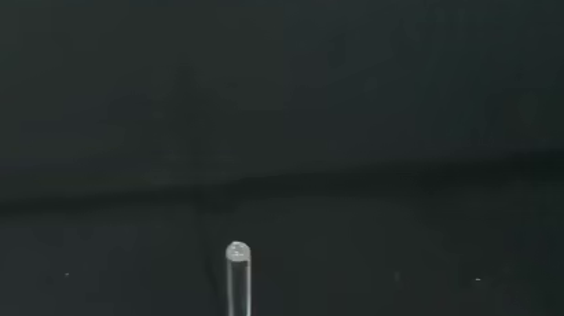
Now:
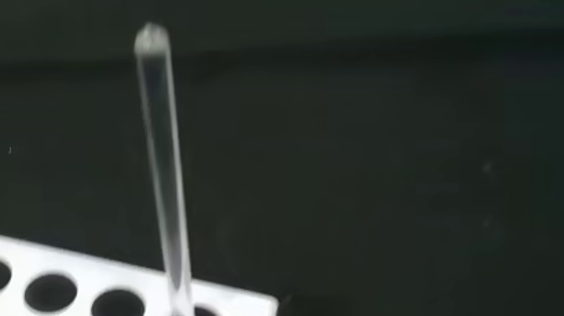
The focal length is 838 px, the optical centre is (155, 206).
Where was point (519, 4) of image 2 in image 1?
[498, 132]
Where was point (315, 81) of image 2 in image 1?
[326, 206]
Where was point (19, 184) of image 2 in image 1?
[78, 306]
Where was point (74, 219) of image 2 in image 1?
out of view
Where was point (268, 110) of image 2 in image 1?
[288, 233]
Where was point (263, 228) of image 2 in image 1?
out of view
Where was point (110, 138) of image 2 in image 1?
[153, 261]
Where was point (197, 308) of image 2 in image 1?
out of view
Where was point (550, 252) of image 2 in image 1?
out of view
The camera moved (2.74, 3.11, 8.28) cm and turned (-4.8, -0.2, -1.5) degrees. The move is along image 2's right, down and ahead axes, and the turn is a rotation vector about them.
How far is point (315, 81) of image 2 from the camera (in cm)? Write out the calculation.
Match in image 1: (326, 206)
Lens distortion: small
Without the rotation = (326, 206) rotated by (4.8, 0.2, 1.5) degrees = (330, 140)
Parallax in y = 140 - 81 = 59 px
Pixels from centre = 140 - 206 = -66 px
Depth = (focal length · move down - pixels from centre · move ahead) / parallax = (838 · 3.11 - (-66) · 8.28) / 59 = (2606.18 - (-546.48)) / 59 = 3152.66 / 59 = 53.4 cm
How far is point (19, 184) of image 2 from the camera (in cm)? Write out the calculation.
Match in image 1: (78, 306)
Lens distortion: small
Without the rotation = (78, 306) rotated by (4.8, 0.2, 1.5) degrees = (80, 233)
Parallax in x = 80 - 19 = 61 px
Pixels from centre = 80 - 155 = -75 px
Depth = (focal length · move right - pixels from centre · move ahead) / parallax = (838 · 2.74 - (-75) · 8.28) / 61 = (2296.12 - (-621)) / 61 = 2917.12 / 61 = 47.8 cm
